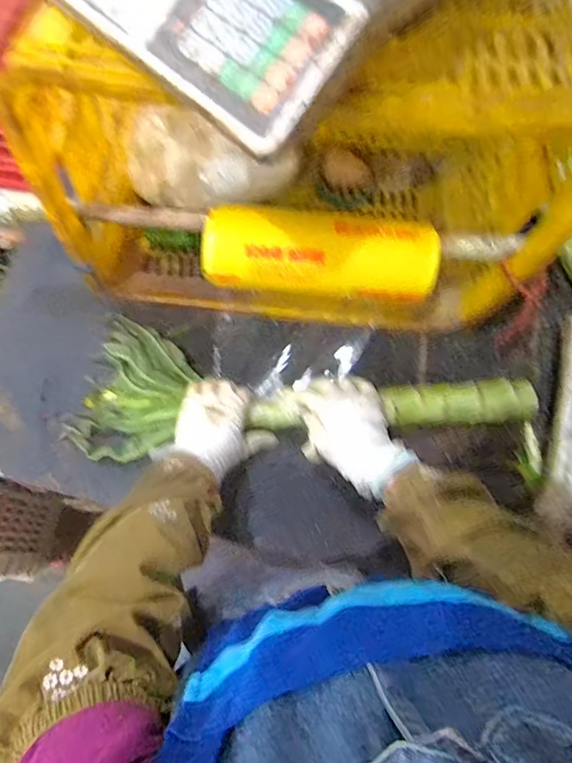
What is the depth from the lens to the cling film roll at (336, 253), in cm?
57.2
